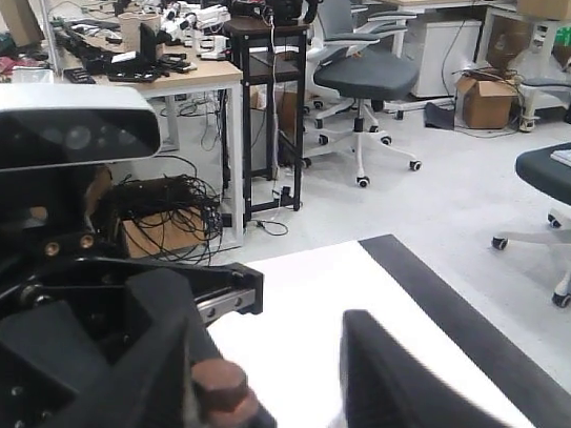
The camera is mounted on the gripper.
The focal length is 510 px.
Prompt: 1 meter — is pixel (370, 40) closer than that to the camera?
Response: No

Prompt: How far does pixel (416, 86) lie from the point of view of this shot? Measure in m. Leave out the unit.
Response: 3.48

Prompt: Say which is nearer to the lens: pixel (513, 233) or pixel (554, 41).
Response: pixel (513, 233)

